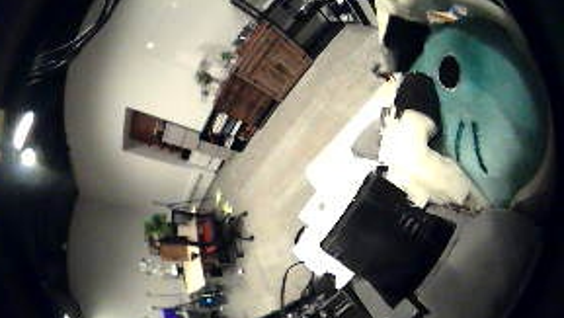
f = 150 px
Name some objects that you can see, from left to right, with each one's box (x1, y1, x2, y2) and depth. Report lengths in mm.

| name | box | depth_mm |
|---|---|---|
| wooden cabinet | [158, 244, 191, 261] | 1753 |
| green potted plant | [195, 68, 215, 86] | 1754 |
| wooden cabinet | [215, 74, 273, 127] | 2053 |
| green potted plant | [221, 51, 236, 68] | 1726 |
| wooden cabinet | [234, 23, 312, 101] | 1715 |

